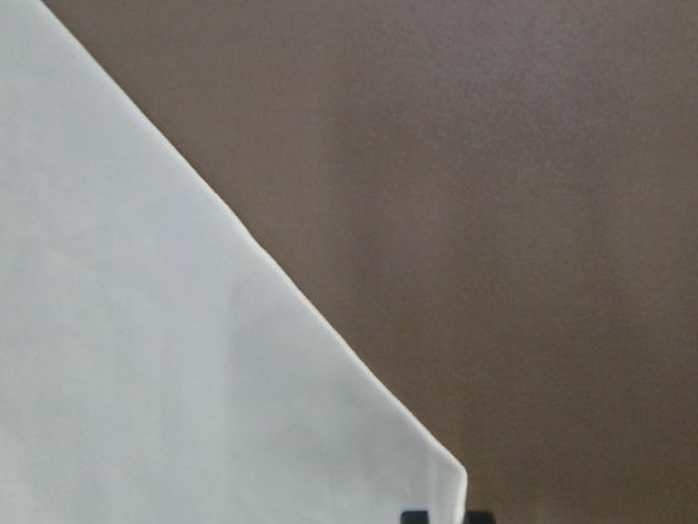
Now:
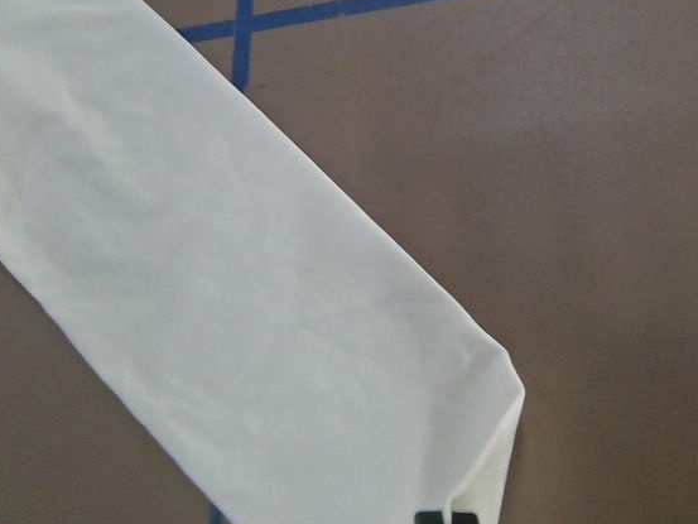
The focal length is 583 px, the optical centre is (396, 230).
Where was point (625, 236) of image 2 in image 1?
[435, 131]
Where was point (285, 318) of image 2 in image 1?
[32, 235]
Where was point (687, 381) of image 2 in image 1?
[491, 306]
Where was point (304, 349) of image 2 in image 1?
[50, 271]
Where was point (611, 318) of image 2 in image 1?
[410, 230]
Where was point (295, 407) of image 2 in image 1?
[33, 342]
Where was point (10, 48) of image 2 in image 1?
out of view
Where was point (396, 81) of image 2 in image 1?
out of view
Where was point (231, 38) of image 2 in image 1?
out of view
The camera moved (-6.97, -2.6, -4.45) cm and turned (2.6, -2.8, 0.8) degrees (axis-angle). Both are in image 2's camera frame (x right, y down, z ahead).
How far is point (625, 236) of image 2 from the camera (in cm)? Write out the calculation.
Match in image 1: (435, 131)
Lens distortion: small
Corrected for the turn = (435, 131) rotated by (-2.6, 2.8, -0.8) degrees = (462, 157)
Disparity in x = 462 - 625 = -163 px
Pixels from centre = 462 - 396 = 66 px
Depth = (focal length × move right - pixels from centre × move ahead) / disparity = (583 × (-6.97) - 66 × (-4.45)) / (-163) = (-4063.51 - (-293.7)) / (-163) = -3769.81 / (-163) = 23.1 cm
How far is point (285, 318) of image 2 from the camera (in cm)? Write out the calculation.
Match in image 1: (32, 235)
Lens distortion: small
Corrected for the turn = (32, 235) rotated by (-2.6, 2.8, -0.8) degrees = (70, 266)
Disparity in x = 70 - 285 = -215 px
Pixels from centre = 70 - 396 = -326 px
Depth = (focal length × move right - pixels from centre × move ahead) / disparity = (583 × (-6.97) - (-326) × (-4.45)) / (-215) = (-4063.51 - 1450.7) / (-215) = -5514.21 / (-215) = 25.6 cm
